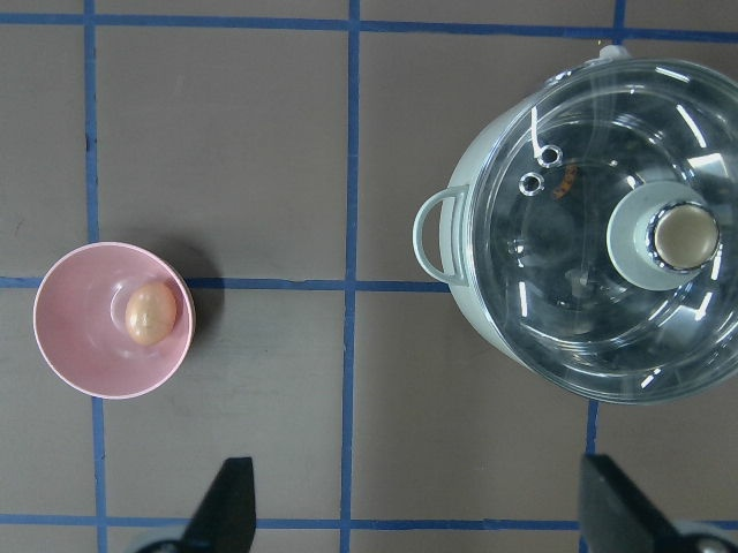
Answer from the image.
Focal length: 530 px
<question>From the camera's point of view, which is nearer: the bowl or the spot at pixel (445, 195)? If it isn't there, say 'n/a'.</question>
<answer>the spot at pixel (445, 195)</answer>
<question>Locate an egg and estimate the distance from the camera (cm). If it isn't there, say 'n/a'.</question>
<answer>(151, 313), 47.0 cm</answer>
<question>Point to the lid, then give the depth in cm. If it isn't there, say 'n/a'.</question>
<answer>(577, 265), 46.0 cm</answer>
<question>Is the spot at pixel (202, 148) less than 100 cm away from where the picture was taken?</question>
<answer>yes</answer>
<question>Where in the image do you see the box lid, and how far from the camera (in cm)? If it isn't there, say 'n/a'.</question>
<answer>n/a</answer>
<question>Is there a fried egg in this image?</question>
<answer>no</answer>
